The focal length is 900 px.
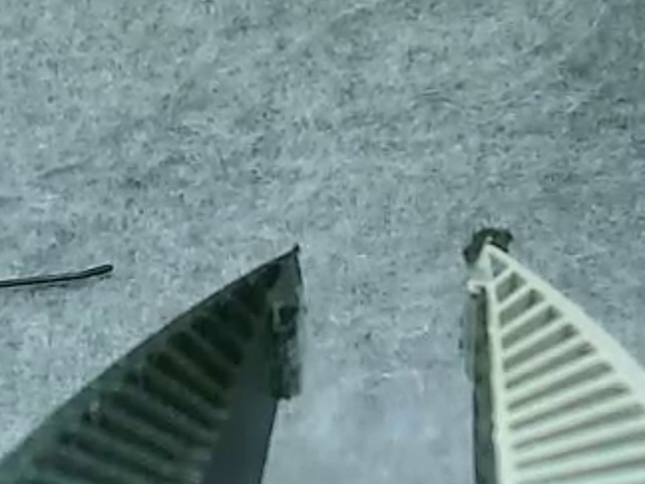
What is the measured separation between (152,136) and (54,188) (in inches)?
1.12

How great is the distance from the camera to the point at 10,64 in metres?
0.229

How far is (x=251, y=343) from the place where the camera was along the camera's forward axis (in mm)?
121

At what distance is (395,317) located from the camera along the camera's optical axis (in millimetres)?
210

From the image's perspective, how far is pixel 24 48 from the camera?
22.8cm

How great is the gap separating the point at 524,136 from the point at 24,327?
0.427ft

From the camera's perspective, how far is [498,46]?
0.677 ft

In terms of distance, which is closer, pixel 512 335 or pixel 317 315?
pixel 512 335

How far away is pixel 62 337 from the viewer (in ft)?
0.737

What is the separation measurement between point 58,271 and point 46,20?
64 millimetres

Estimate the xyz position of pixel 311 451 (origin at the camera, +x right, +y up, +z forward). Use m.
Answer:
(-0.003, -0.048, 0.213)

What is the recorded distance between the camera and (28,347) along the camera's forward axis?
0.226m

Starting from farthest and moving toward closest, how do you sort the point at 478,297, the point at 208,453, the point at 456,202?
the point at 456,202 > the point at 478,297 > the point at 208,453

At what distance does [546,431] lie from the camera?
0.323ft

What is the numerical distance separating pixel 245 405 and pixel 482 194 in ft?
0.349

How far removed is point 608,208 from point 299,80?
0.077 m

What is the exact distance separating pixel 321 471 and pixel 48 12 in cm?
13.2

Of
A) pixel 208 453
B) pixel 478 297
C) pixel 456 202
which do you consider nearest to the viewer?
pixel 208 453

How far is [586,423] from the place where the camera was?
98 mm

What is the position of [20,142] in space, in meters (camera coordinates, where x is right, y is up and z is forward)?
(-0.077, 0.025, 0.228)

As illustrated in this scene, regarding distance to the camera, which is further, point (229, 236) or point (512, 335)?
point (229, 236)

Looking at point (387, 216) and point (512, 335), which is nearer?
point (512, 335)

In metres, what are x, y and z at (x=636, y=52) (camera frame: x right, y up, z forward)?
(0.071, 0.043, 0.201)
